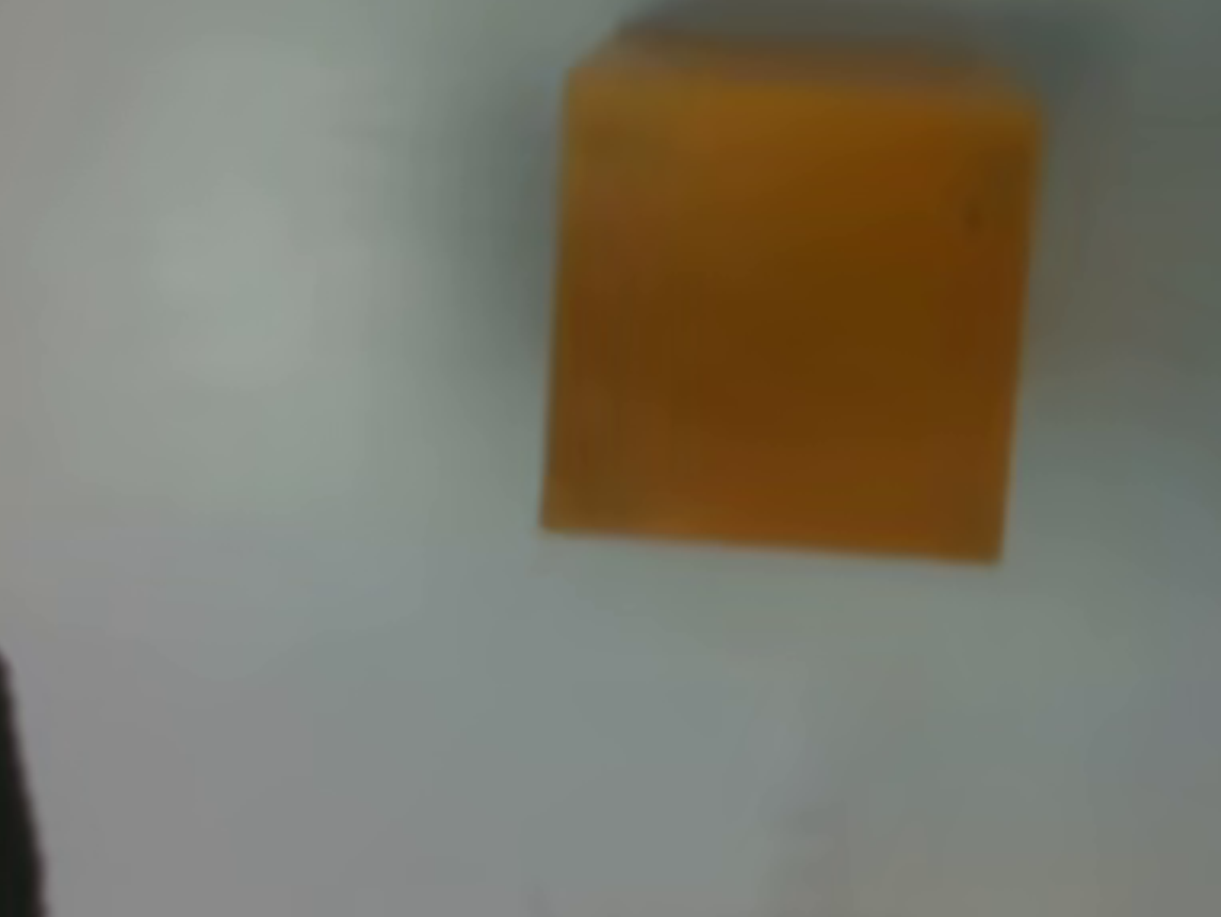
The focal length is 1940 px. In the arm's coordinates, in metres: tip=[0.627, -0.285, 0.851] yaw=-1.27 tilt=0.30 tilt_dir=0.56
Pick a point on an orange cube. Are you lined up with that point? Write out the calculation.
Orange cube: at (787, 298)
Spot straight below the gripper: (781, 506)
Offset right in the image ~ 0.000 m
Offset up in the image ~ 0.019 m
Image right, in the arm's axes = (cos(yaw), sin(yaw)) = (cos(-1.27), sin(-1.27)) = (0.296, -0.955)
Image up, in the arm's axes = (-sin(yaw), cos(yaw)) = (0.955, 0.296)
Move = offset right * image right + offset up * image up = 0.000 * (0.296, -0.955) + 0.019 * (0.955, 0.296) = (0.018, 0.006) m
Target = tip + move = (0.627, -0.285) + (0.018, 0.006) = (0.645, -0.279) m
Distance to move = sqrt(0.018**2 + 0.006**2) = 0.019 m
Lined up (within 0.02 m)? 0.019 < 0.02, so yes
